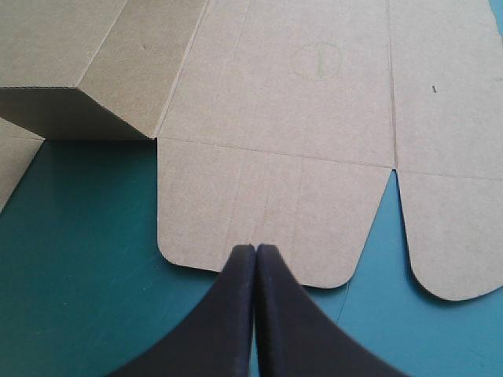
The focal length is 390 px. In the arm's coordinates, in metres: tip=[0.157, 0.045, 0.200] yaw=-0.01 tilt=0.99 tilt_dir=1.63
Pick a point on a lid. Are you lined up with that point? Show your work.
Lid: at (259, 221)
Going straight down, the gripper lands at: (273, 353)
Offset right in the image ~ -0.007 m
Offset up in the image ~ 0.082 m
Image right, in the arm's axes = (cos(yaw), sin(yaw)) = (cos(-0.01), sin(-0.01)) = (1.000, -0.010)
Image up, in the arm's axes = (-sin(yaw), cos(yaw)) = (0.010, 1.000)
Move = offset right * image right + offset up * image up = -0.007 * (1.000, -0.010) + 0.082 * (0.010, 1.000) = (-0.006, 0.082) m
Goal = tip + move = (0.157, 0.045) + (-0.006, 0.082) = (0.151, 0.127) m
Length of the move = sqrt((-0.006)**2 + 0.082**2) = 0.082 m
Lined up (within 0.02 m)? 0.082 >= 0.02, so no
